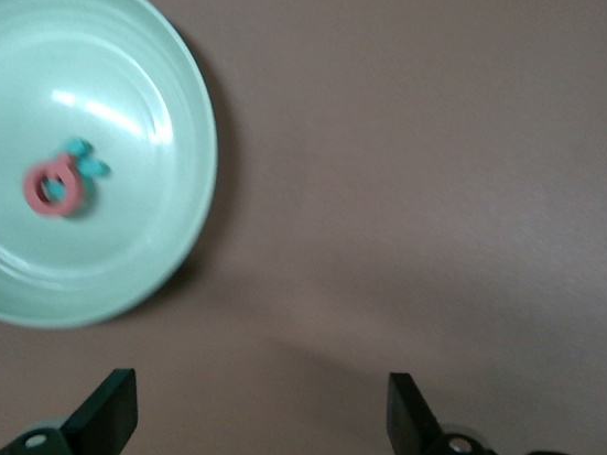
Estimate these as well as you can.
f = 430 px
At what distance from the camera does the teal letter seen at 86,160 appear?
24.8cm

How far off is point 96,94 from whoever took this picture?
24.8cm

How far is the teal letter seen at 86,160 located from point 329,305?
16.9cm

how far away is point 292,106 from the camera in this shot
25.1cm

